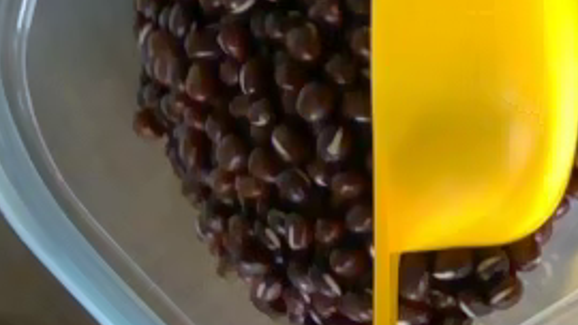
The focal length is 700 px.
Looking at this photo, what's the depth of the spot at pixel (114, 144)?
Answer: 16.0 centimetres
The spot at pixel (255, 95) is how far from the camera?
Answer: 13.1 centimetres
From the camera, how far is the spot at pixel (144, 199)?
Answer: 15.8 centimetres
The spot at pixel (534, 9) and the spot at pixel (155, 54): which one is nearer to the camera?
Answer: The spot at pixel (534, 9)
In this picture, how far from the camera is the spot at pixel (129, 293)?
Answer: 14.7 centimetres
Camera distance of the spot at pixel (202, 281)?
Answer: 15.4 centimetres
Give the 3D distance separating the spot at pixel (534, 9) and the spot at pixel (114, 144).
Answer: 10.1 centimetres
